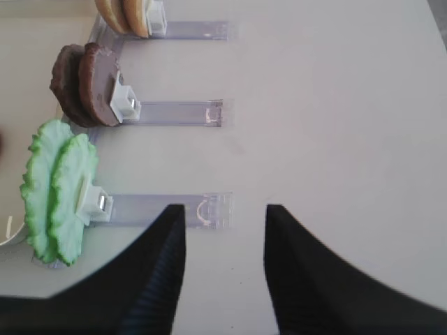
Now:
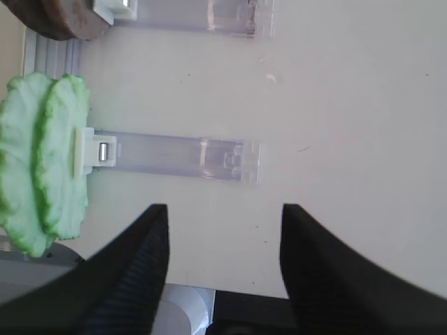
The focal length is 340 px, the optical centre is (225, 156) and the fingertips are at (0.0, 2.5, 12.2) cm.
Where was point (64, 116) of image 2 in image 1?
[79, 157]
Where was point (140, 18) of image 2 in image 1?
[141, 119]
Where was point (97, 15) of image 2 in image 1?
[112, 110]
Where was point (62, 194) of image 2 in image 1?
[64, 219]
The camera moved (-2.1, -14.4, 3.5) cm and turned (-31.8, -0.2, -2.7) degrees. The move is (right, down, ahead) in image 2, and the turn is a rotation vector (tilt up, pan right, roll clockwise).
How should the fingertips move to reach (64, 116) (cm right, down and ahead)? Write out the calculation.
Match in image 1: (79, 157)
Lens distortion: small
With the camera's turn undone = (79, 157) rotated by (31.8, 0.2, 2.7) degrees = (59, -62)
Disparity in y = -62 - 116 = -178 px
Pixels from centre = -62 - 156 = -218 px
Depth = (focal length * move down - pixels from centre * move ahead) / disparity = (340 * (-14.4) - (-218) * 3.5) / (-178) = (-4896 - (-763)) / (-178) = -4133 / (-178) = 23.2 cm
Right of the camera = (x - centre x) * depth / focal length = (64 - 225) * 23.2 / 340 = -11.0 cm
Down from the camera = (y - centre y) * depth / focal length = (116 - 156) * 23.2 / 340 = -2.7 cm
From the fingertips = (right, down, depth) - fingertips = (-11.0, -2.7, 23.2) - (0.0, 2.5, 12.2) = (-11.0, -5.2, 11.0) cm
Between the fingers? no
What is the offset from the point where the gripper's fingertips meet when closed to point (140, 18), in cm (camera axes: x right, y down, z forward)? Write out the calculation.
Match in image 1: (141, 119)
Lens distortion: small
With the camera's turn undone = (141, 119) rotated by (31.8, 0.2, 2.7) degrees = (128, -115)
Disparity in y = -115 - 18 = -133 px
Pixels from centre = -115 - 156 = -271 px
Depth = (focal length * move down - pixels from centre * move ahead) / disparity = (340 * (-14.4) - (-271) * 3.5) / (-133) = (-4896 - (-948.5)) / (-133) = -3947.5 / (-133) = 29.7 cm
Right of the camera = (x - centre x) * depth / focal length = (140 - 225) * 29.7 / 340 = -7.4 cm
Down from the camera = (y - centre y) * depth / focal length = (18 - 156) * 29.7 / 340 = -12.1 cm
From the fingertips = (right, down, depth) - fingertips = (-7.4, -12.1, 29.7) - (0.0, 2.5, 12.2) = (-7.4, -14.6, 17.5) cm
Between the fingers? no
